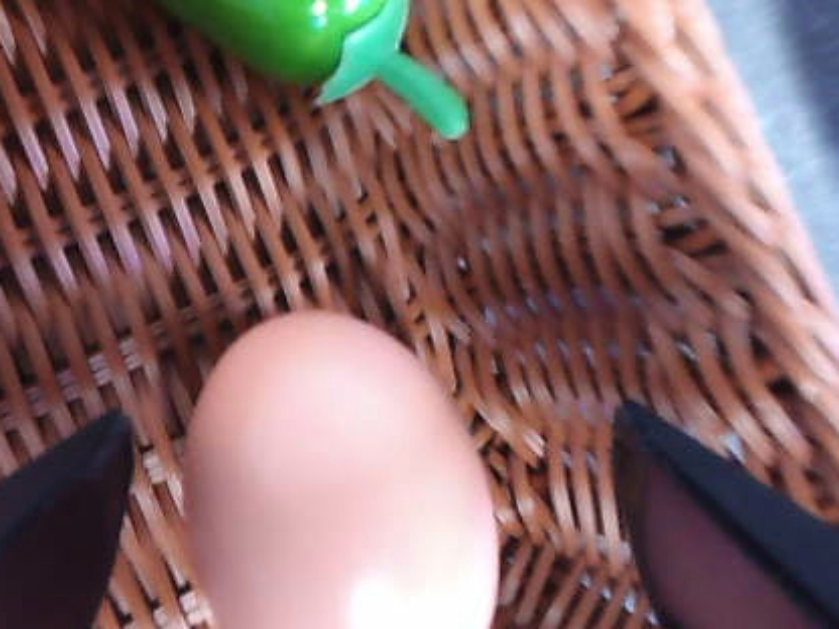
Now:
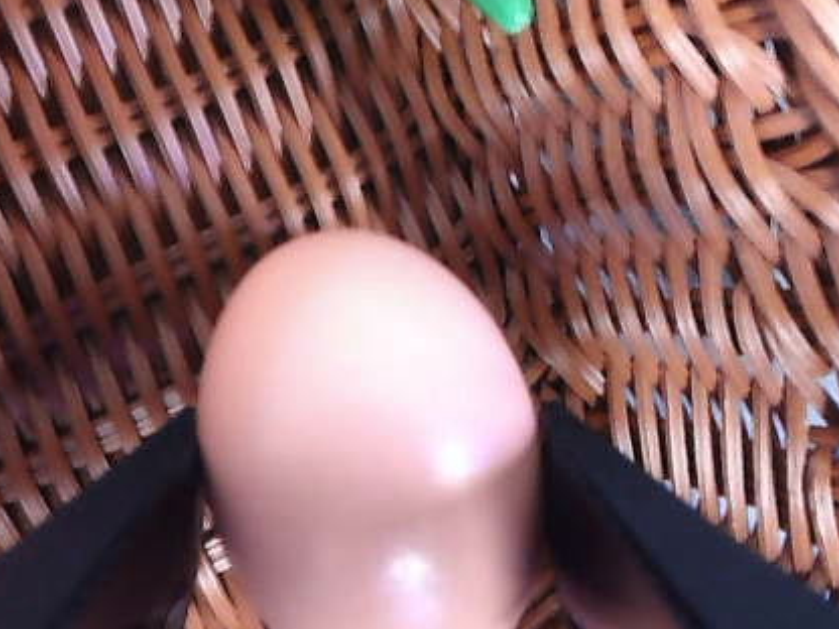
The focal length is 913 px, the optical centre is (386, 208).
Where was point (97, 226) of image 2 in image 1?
[89, 306]
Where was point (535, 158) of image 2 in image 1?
[478, 244]
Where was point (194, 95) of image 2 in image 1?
[178, 188]
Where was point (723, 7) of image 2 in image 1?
[623, 120]
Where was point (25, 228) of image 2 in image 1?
[24, 307]
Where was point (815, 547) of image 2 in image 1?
hidden
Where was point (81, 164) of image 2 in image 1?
[76, 249]
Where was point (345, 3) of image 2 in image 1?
[312, 109]
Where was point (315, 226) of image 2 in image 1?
[284, 304]
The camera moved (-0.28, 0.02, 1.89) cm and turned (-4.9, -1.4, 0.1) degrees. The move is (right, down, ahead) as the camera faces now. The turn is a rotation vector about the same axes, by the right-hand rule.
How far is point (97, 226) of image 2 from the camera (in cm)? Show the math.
Match in image 1: (89, 306)
Lens distortion: small
With the camera's turn undone = (89, 306) rotated by (4.9, 1.4, -0.1) degrees = (115, 228)
Parallax in x = 115 − 97 = 18 px
Pixels from centre = 115 − 386 = -271 px
Depth = (focal length × move right − pixels from centre × move ahead) / parallax = (913 × (-0.28) − (-271) × 1.89) / 18 = (-255.64 − (-512.19)) / 18 = 256.55 / 18 = 14.3 cm
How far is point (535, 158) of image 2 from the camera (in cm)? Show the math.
Match in image 1: (478, 244)
Lens distortion: small
With the camera's turn undone = (478, 244) rotated by (4.9, 1.4, -0.1) degrees = (501, 166)
Parallax in x = 501 − 535 = -34 px
Pixels from centre = 501 − 386 = 115 px
Depth = (focal length × move right − pixels from centre × move ahead) / parallax = (913 × (-0.28) − 115 × 1.89) / (-34) = (-255.64 − 217.35) / (-34) = -472.99 / (-34) = 13.9 cm
